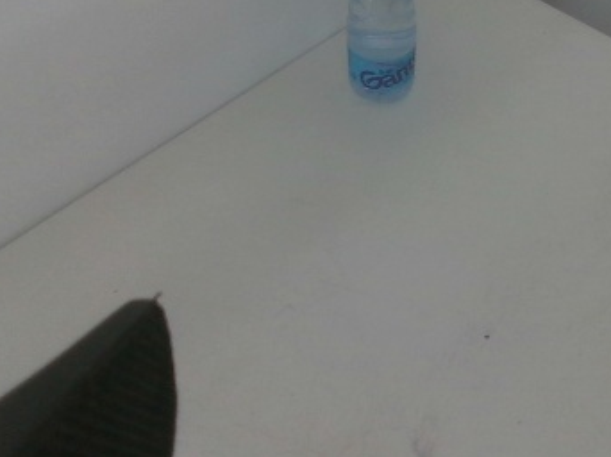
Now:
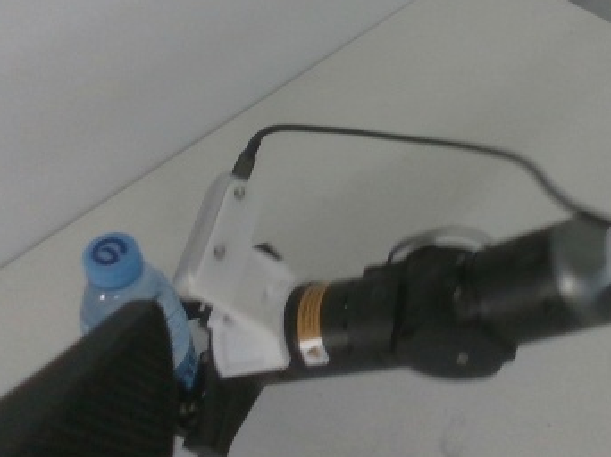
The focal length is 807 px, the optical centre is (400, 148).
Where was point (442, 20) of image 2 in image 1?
[417, 19]
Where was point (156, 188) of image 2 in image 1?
[128, 187]
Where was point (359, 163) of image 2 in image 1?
[334, 162]
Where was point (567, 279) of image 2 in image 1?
moved
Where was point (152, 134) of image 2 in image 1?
[125, 133]
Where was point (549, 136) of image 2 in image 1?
[522, 135]
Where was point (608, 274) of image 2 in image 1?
moved
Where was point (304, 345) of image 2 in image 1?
moved
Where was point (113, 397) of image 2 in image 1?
on the gripper
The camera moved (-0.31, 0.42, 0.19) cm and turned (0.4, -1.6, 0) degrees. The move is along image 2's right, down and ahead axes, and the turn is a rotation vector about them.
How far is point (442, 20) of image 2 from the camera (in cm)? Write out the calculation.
Same point in image 1: (417, 19)
Lens distortion: small
Without the rotation = (417, 19) rotated by (-0.4, 1.6, 0) degrees = (440, 25)
Shift in y = 25 - 20 = 5 px, too small to triangulate
Depth by eye ≈ 88.2 cm
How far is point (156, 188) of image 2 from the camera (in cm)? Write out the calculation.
Same point in image 1: (128, 187)
Lens distortion: small
Without the rotation = (128, 187) rotated by (-0.4, 1.6, 0) degrees = (153, 192)
Shift in y = 192 - 188 = 4 px, too small to triangulate
Depth by eye ≈ 73.2 cm
